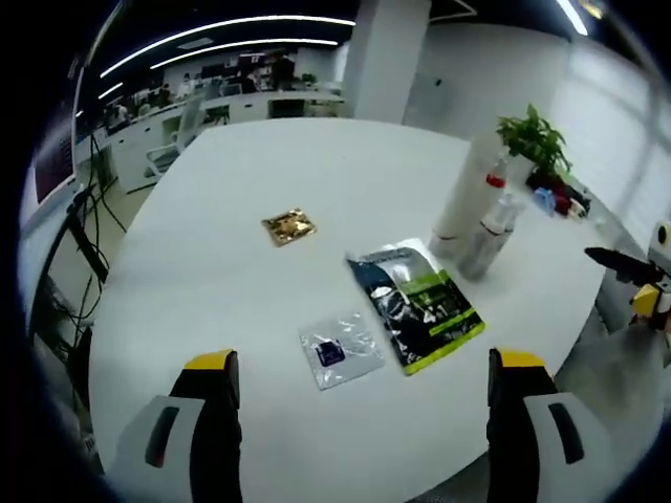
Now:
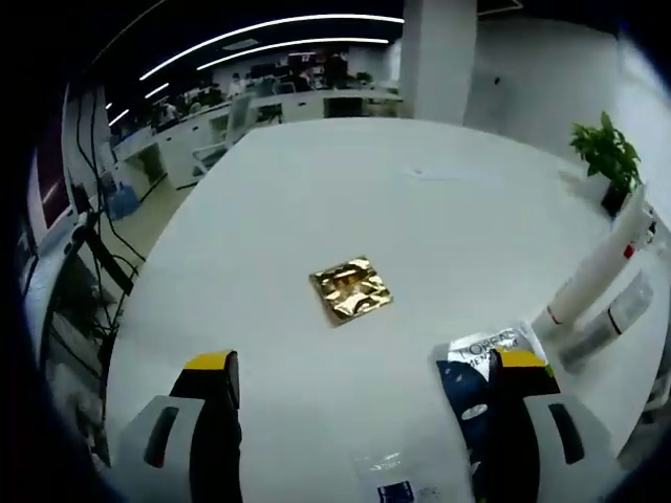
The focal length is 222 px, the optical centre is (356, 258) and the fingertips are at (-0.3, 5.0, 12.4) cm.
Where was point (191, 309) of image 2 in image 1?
[172, 252]
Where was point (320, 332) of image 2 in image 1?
[267, 251]
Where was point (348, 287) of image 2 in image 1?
[288, 225]
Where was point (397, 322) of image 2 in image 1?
[321, 243]
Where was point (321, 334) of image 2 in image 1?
[268, 252]
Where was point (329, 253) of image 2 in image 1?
[274, 208]
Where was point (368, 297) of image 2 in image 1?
[301, 229]
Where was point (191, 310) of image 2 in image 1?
[172, 253]
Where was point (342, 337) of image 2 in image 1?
[283, 253]
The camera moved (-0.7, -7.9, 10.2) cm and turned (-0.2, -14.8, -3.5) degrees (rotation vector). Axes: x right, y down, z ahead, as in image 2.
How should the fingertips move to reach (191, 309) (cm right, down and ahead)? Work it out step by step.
Match in image 1: (172, 252)
Lens distortion: too large to triangulate
Estimated depth ≈ 18.6 cm
Right of the camera ≈ -17.9 cm
Down from the camera ≈ 5.6 cm
Offset = (right, down, depth) - fingertips = (-17.9, 5.6, 18.6) - (-0.3, 5.0, 12.4) = (-17.6, 0.6, 6.2) cm
Between the fingers? no
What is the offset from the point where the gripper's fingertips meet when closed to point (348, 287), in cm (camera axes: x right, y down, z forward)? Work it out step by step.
Match in image 1: (288, 225)
Lens distortion: small
Without the rotation = (288, 225) rotated by (0.2, 14.8, 3.5) degrees = (349, 223)
Parallax in y = 223 - 287 = -64 px
Pixels from centre = 223 - 258 = -35 px
Depth = (focal length * move down - pixels from centre * move ahead) / parallax = (222 * (-7.9) - (-35) * 10.2) / (-64) = (-1753.8 - (-357)) / (-64) = -1396.8 / (-64) = 21.8 cm
Right of the camera = (x - centre x) * depth / focal length = (348 - 356) * 21.8 / 222 = -0.8 cm
Down from the camera = (y - centre y) * depth / focal length = (287 - 258) * 21.8 / 222 = 2.8 cm
Offset = (right, down, depth) - fingertips = (-0.8, 2.8, 21.8) - (-0.3, 5.0, 12.4) = (-0.5, -2.2, 9.4) cm
Between the fingers? no
